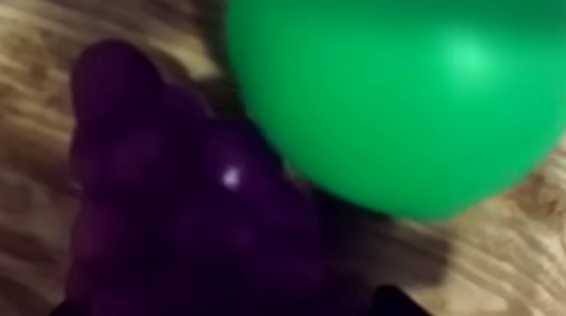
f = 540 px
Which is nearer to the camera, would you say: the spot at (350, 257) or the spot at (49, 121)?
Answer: The spot at (49, 121).
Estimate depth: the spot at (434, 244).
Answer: Around 15.6 cm.
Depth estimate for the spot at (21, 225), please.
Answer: Around 14.3 cm.
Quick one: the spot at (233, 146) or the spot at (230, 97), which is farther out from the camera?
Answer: The spot at (230, 97).
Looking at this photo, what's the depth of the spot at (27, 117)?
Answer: Around 13.3 cm.
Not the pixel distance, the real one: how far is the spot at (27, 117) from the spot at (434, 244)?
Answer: Around 12.3 cm.
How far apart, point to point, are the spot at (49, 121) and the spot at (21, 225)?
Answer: Around 3.4 cm.
